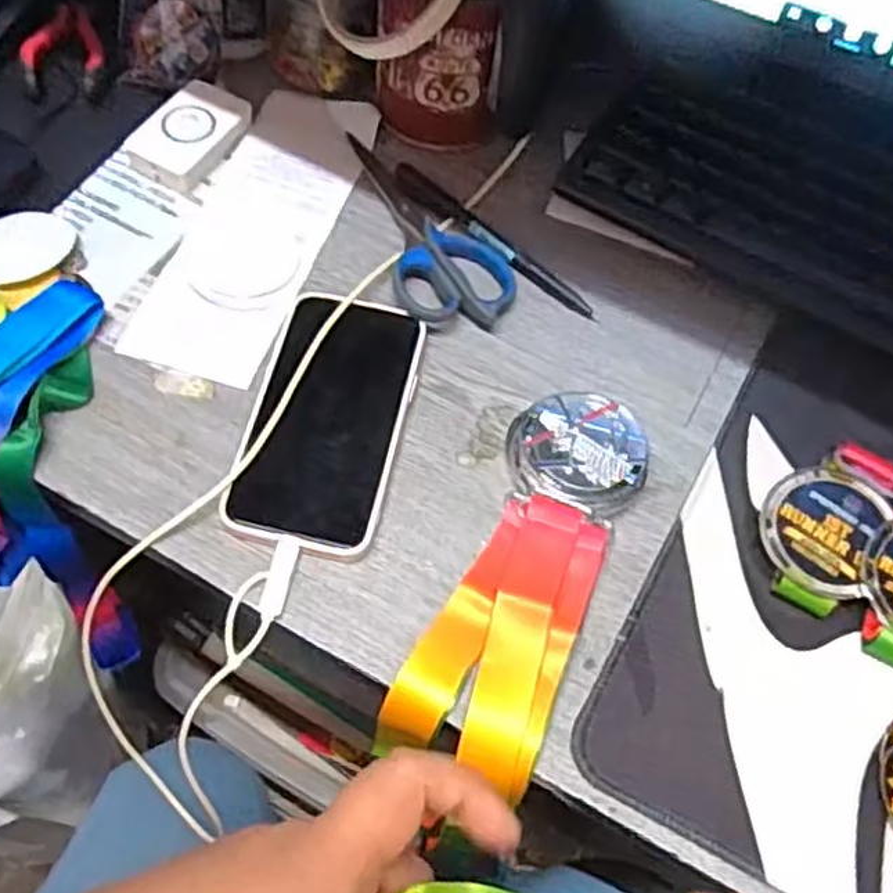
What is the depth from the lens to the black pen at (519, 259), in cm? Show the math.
Edge pixels: (393, 168), (589, 319)
Actual size parallel to the image plane ≈ 14.2 cm
Size in pixels = √((589 − 393)² + (319 − 168)²) = 247 px
Focal length ≈ 900 px
Depth = focal length × actual size / size in pixels = 900 × 14.2 / 247 = 51.7 cm
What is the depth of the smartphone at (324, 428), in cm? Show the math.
Edge pixels: (382, 304), (305, 549)
Actual size parallel to the image plane ≈ 13.0 cm
Size in pixels = √((382 − 305)² + (549 − 304)²) = 257 px
Depth = focal length × actual size / size in pixels = 900 × 13.0 / 257 = 45.5 cm
